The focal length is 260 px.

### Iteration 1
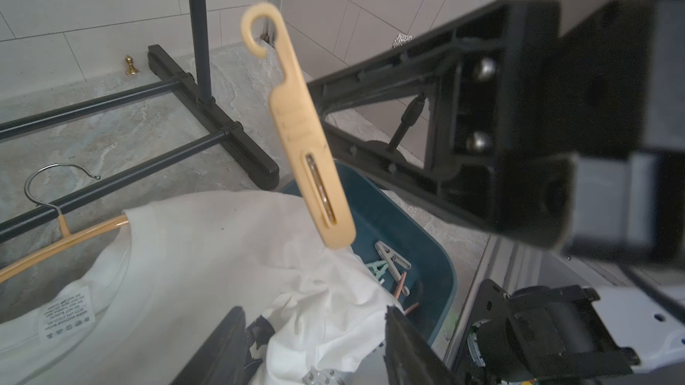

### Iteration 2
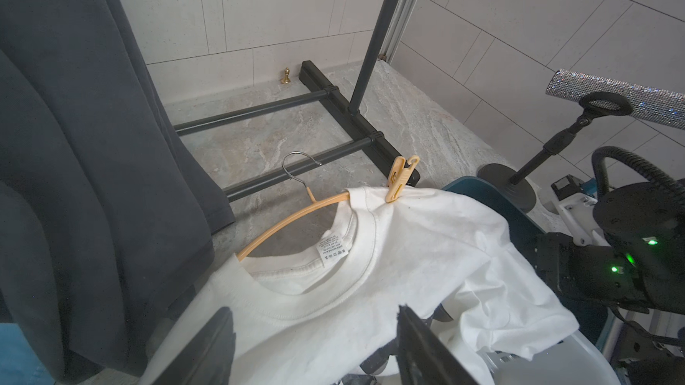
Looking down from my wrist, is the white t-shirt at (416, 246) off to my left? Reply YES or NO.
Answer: NO.
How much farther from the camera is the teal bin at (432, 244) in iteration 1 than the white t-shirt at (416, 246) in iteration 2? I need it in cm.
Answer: 7.8 cm.
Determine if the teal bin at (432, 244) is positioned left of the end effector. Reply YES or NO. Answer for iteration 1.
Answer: NO.
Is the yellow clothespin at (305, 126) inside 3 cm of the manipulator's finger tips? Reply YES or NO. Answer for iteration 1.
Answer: NO.
